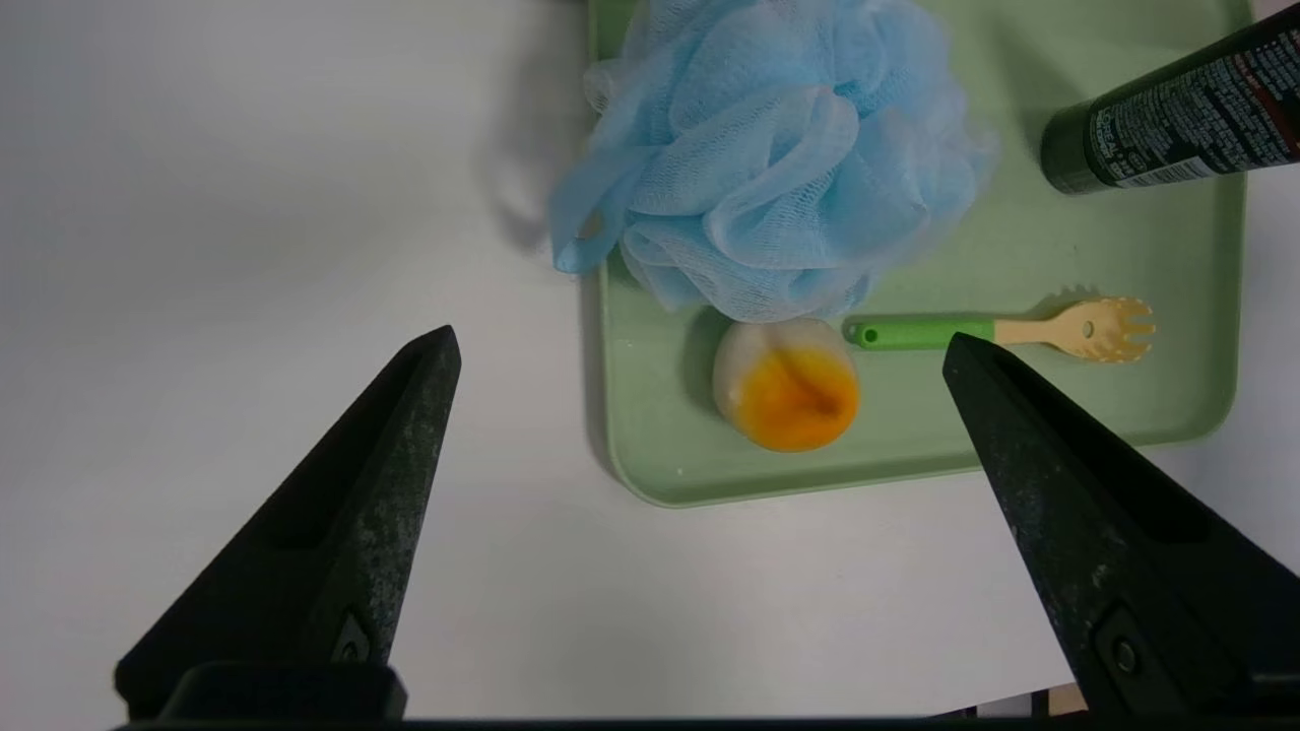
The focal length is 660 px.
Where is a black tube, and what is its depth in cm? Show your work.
Location: (1193, 123)
Endpoints: (1162, 68), (1211, 175)
Size in the image = √((1211 − 1162)² + (175 − 68)²) = 118 px
Real size ≈ 5.5 cm
Distance from the camera = focal length × real size ÷ size in the image = 660 × 5.5 ÷ 118 = 30.8 cm
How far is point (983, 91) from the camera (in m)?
0.338
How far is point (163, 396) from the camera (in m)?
0.250
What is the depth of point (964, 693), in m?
0.364
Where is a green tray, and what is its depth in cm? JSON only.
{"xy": [1044, 250], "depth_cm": 35.5}
